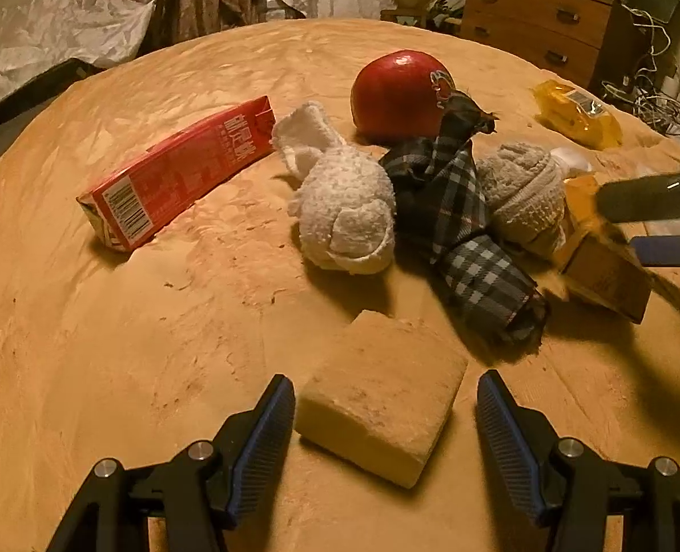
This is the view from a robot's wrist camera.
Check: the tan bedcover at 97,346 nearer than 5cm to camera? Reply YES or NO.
NO
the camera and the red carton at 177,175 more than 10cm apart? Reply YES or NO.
YES
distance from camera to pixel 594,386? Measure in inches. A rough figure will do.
4in
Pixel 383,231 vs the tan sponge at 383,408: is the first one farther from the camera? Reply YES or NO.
YES
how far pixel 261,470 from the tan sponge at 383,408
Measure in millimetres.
37mm
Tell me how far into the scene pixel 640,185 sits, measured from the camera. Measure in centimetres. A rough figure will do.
10cm
